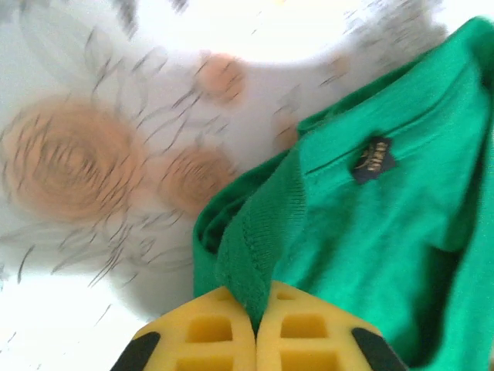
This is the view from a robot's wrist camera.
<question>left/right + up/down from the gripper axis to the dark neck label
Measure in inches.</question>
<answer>Right: 2.1 in / up: 1.0 in</answer>
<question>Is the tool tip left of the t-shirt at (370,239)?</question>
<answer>Yep</answer>
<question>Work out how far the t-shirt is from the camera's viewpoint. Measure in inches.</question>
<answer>5.8 in</answer>
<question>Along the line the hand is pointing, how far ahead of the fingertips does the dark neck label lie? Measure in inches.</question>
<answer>2.1 in</answer>
